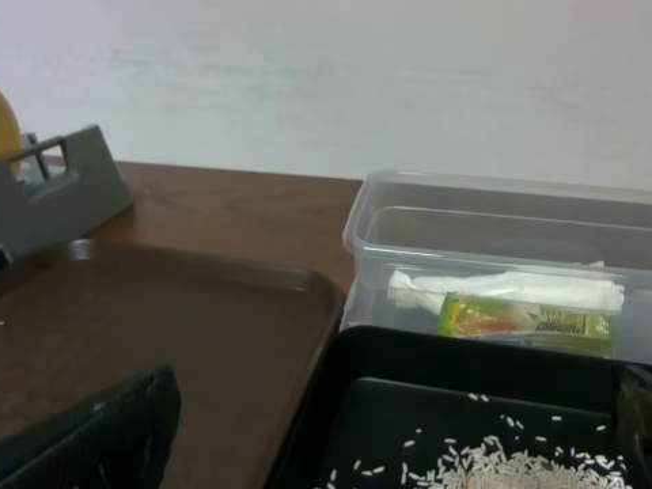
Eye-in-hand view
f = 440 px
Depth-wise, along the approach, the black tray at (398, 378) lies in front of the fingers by 17 cm.
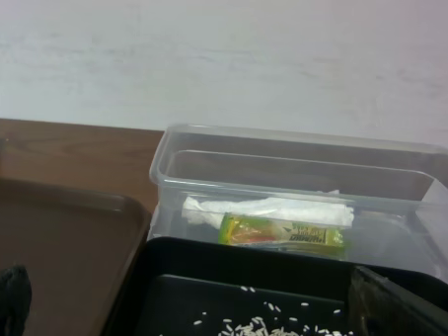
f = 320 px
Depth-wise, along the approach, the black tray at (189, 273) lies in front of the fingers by 17 cm.
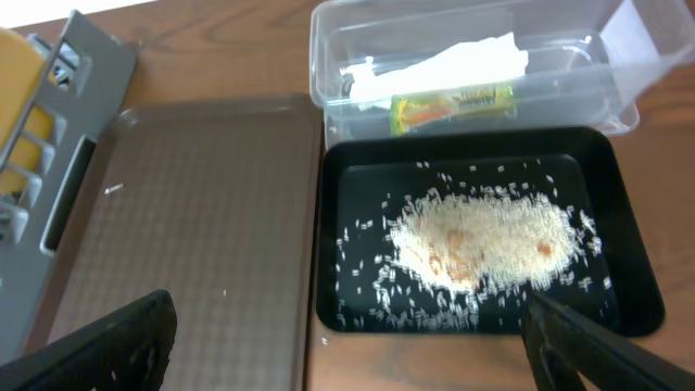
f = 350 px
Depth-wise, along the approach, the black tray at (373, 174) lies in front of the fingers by 29 cm.
